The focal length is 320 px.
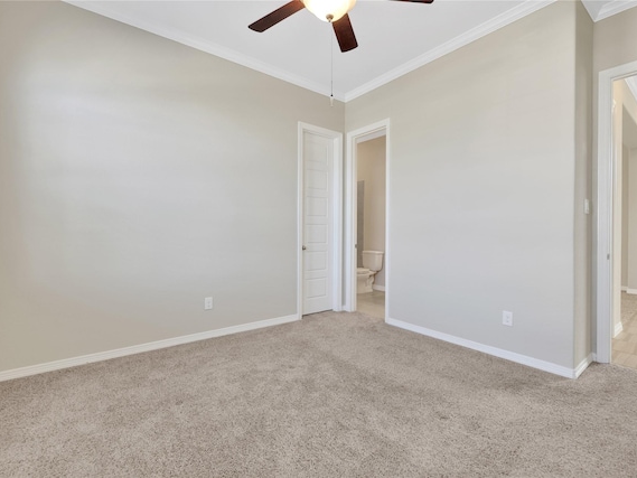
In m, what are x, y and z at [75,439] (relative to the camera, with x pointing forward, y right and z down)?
(1.61, -1.24, 1.02)

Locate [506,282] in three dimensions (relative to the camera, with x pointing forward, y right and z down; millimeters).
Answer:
(2663, 1590, 370)

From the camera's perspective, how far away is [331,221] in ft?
13.8

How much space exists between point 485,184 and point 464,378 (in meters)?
1.64

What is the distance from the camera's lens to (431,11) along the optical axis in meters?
2.58

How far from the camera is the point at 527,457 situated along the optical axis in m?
1.49

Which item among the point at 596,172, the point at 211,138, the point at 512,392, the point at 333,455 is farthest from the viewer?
the point at 211,138

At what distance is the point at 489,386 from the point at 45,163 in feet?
11.7

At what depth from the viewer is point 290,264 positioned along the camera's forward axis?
371 cm

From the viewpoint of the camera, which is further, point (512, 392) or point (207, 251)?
point (207, 251)

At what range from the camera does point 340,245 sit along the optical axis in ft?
13.8

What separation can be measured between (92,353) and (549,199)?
380 cm

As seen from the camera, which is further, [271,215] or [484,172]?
[271,215]

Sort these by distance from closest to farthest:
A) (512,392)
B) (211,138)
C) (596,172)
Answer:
(512,392), (596,172), (211,138)

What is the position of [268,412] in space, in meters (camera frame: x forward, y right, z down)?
(1.85, -0.30, 1.02)

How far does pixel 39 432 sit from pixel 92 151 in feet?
6.39

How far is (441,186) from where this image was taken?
10.3ft

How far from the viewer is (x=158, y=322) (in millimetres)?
2868

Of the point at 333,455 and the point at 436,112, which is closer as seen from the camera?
the point at 333,455

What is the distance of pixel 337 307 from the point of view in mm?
4194

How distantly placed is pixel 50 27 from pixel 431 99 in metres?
3.28

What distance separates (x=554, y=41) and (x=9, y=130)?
4.03 metres

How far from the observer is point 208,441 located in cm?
160
